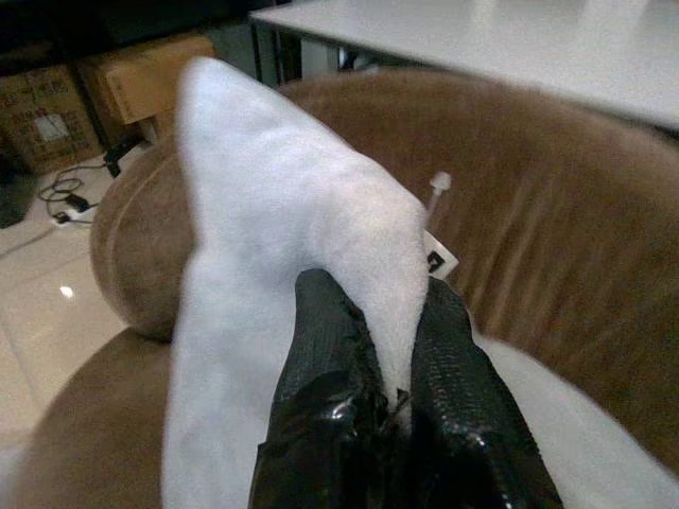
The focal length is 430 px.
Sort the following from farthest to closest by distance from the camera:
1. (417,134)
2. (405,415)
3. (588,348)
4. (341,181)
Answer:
(417,134), (588,348), (341,181), (405,415)

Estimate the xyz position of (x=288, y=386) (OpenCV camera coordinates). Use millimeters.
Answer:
(-7, 19, 60)

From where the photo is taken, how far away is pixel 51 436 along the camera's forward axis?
0.571 metres

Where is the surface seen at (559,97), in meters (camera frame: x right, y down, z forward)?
(0.264, -0.186, 0.515)

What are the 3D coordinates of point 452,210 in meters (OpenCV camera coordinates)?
(0.127, -0.046, 0.483)

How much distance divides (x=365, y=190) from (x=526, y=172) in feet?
1.347

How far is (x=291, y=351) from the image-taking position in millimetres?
66

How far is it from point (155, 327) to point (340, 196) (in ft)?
2.072

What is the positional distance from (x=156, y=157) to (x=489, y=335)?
0.488 m

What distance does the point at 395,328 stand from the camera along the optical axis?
0.066 m

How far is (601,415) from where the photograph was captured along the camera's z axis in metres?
0.357

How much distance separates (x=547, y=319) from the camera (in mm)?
412

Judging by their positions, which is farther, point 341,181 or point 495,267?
point 495,267

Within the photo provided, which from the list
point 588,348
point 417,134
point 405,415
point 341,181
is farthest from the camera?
point 417,134

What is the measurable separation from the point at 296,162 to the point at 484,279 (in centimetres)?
39.6

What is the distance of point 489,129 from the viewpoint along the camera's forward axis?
47.6cm

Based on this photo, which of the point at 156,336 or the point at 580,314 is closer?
the point at 580,314

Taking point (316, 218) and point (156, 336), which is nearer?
point (316, 218)

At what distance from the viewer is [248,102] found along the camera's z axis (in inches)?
4.82

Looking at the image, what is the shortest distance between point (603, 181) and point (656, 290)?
0.111 meters

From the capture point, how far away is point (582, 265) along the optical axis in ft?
1.292

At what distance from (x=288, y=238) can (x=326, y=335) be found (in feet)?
0.143

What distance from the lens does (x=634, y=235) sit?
372 mm
